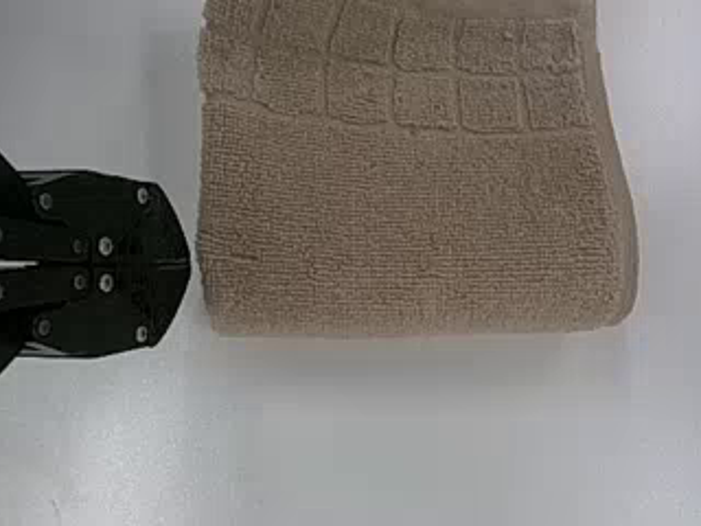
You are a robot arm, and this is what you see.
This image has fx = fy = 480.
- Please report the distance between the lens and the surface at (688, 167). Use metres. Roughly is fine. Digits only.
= 0.25
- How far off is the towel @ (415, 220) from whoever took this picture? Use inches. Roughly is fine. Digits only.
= 8
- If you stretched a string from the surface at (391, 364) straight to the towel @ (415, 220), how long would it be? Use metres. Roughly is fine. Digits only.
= 0.07
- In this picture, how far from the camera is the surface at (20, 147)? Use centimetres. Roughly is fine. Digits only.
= 23
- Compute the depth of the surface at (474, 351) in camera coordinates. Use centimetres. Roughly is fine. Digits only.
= 23
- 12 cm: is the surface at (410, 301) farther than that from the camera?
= yes
